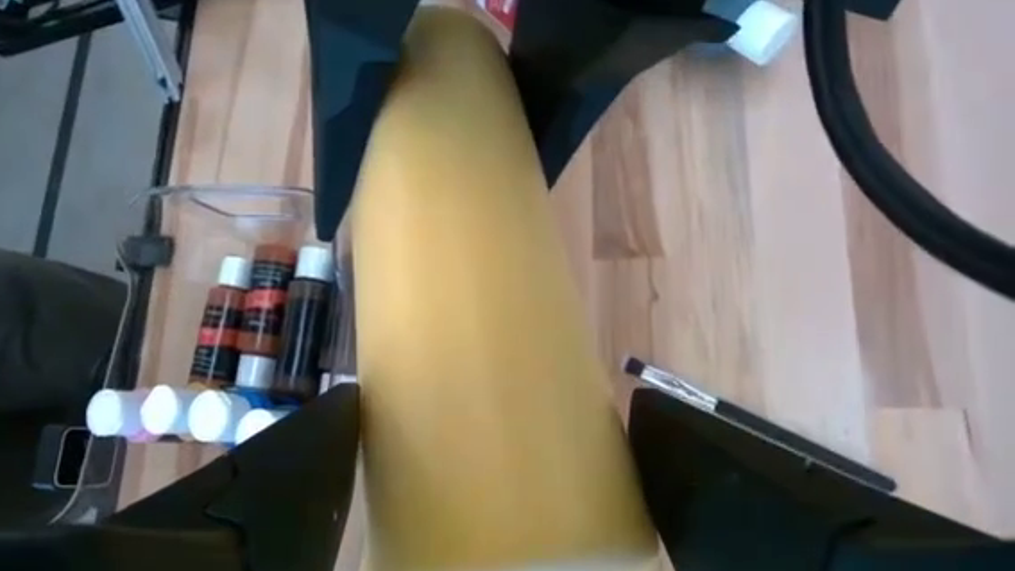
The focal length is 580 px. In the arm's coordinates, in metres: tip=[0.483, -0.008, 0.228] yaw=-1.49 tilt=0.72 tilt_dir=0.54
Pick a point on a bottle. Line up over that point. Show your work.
Bottle: at (308, 290)
Going straight down, the gripper lands at: (498, 409)
Offset right in the picture ≈ -0.186 m
Offset up in the picture ≈ 0.103 m
Picture right, in the arm's axes = (cos(yaw), sin(yaw)) = (cos(-1.49), sin(-1.49)) = (0.081, -0.997)
Picture up, in the arm's axes = (-sin(yaw), cos(yaw)) = (0.997, 0.081)
Move = offset right × picture right + offset up × picture up = -0.186 × (0.081, -0.997) + 0.103 × (0.997, 0.081) = (0.088, 0.194) m
Target = tip + move = (0.483, -0.008) + (0.088, 0.194) = (0.571, 0.186) m
Distance to move = √(0.088² + 0.194²) = 0.213 m
Lined up before the move (within 0.02 m)? 0.213 ≥ 0.02, so no
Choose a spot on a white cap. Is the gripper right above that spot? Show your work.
White cap: at (767, 22)
Going straight down, the gripper lands at: (498, 409)
Offset right in the picture ≈ 0.098 m
Offset up in the picture ≈ 0.222 m
Picture right, in the arm's axes = (cos(yaw), sin(yaw)) = (cos(-1.49), sin(-1.49)) = (0.081, -0.997)
Picture up, in the arm's axes = (-sin(yaw), cos(yaw)) = (0.997, 0.081)
Move = offset right × picture right + offset up × picture up = 0.098 × (0.081, -0.997) + 0.222 × (0.997, 0.081) = (0.229, -0.080) m
Target = tip + move = (0.483, -0.008) + (0.229, -0.080) = (0.712, -0.088) m
Distance to move = √(0.229² + (-0.080)²) = 0.243 m
Lined up (within 0.02 m)? 0.243 ≥ 0.02, so no
